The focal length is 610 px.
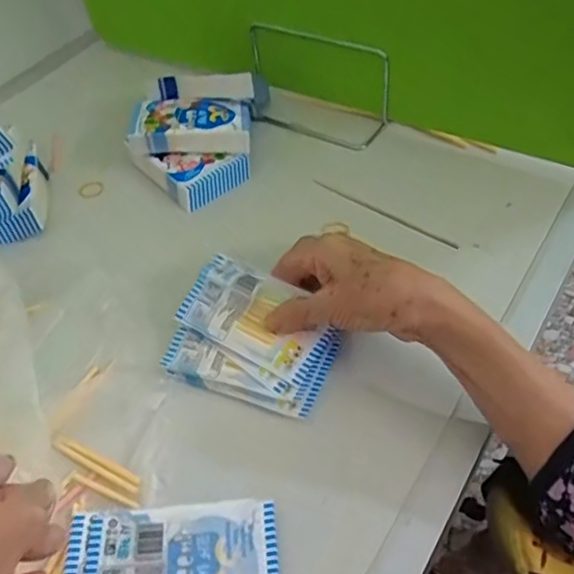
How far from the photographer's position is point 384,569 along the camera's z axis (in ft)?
1.09

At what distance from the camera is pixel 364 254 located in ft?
1.20

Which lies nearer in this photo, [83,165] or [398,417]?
[398,417]

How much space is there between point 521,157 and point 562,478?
0.30 meters

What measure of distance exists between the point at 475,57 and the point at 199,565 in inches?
17.31

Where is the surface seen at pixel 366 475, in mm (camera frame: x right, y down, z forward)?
(48, 113, 367)

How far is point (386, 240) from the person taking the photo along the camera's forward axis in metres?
0.51

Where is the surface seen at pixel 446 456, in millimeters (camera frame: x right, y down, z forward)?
(96, 102, 366)

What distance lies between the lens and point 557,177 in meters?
0.53

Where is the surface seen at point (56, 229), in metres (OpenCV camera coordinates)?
(-0.198, -0.049, 0.522)

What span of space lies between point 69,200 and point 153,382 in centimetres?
22.2

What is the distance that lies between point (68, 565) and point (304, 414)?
158 mm

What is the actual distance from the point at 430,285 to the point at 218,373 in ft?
0.50

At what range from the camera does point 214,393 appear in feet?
1.33

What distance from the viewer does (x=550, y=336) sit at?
40.22 inches

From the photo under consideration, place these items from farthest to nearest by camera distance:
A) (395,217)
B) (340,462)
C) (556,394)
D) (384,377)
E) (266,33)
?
(266,33) → (395,217) → (384,377) → (340,462) → (556,394)

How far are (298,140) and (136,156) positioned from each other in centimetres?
15.2

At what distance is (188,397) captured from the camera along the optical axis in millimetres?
409

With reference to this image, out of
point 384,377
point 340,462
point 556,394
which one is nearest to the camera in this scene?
point 556,394

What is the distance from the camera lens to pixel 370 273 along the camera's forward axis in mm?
354

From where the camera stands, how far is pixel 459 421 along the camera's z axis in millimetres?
381

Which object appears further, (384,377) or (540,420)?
(384,377)

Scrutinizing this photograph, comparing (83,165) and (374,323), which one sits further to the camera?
(83,165)
